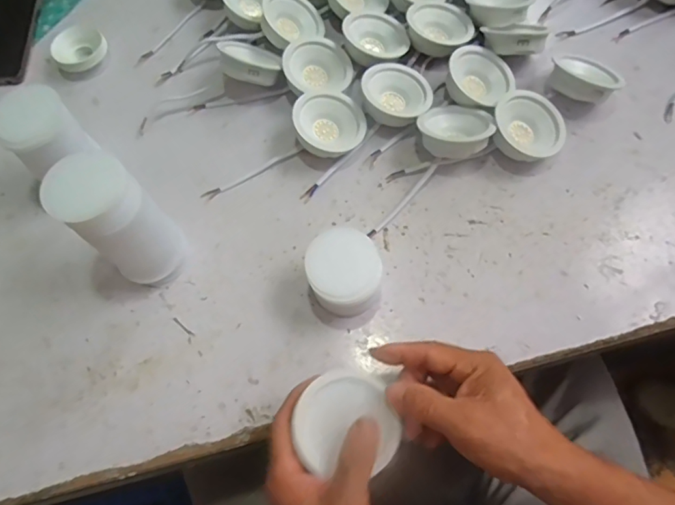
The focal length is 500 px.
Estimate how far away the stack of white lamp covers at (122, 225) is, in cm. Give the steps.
Edges: (55, 163), (181, 266)
Physical span: about 13.6 cm
Span in the image = sqrt((181 - 55)^2 + (266 - 163)^2) = 163 px
Distance from the camera = focal length * physical span / span in the image = 500 * 13.6 / 163 = 41.7 cm
